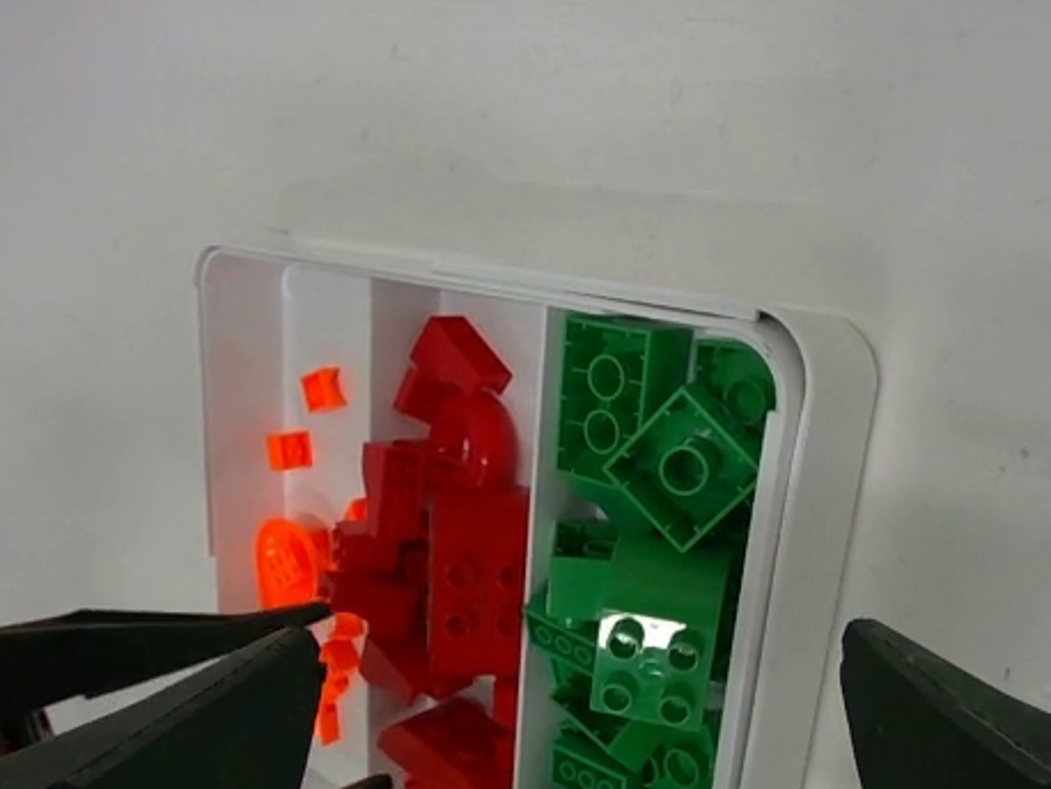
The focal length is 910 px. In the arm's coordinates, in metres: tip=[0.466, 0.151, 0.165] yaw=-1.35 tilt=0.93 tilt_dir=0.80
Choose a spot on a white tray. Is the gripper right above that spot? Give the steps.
White tray: pixel (824, 544)
Going straight down, the gripper lands at: (878, 538)
Offset right in the picture ~ -0.009 m
Offset up in the picture ~ 0.000 m
Picture right, in the arm's axes = (cos(yaw), sin(yaw)) = (cos(-1.35), sin(-1.35)) = (0.219, -0.976)
Picture up, in the arm's axes = (-sin(yaw), cos(yaw)) = (0.976, 0.219)
Move = offset right * picture right + offset up * picture up = -0.009 * (0.219, -0.976) + 0.000 * (0.976, 0.219) = (-0.002, 0.009) m
Goal = tip + move = (0.466, 0.151) + (-0.002, 0.009) = (0.464, 0.160) m
Length of the move = sqrt((-0.002)**2 + 0.009**2) = 0.009 m
Lined up (within 0.02 m)? 0.009 < 0.02, so yes
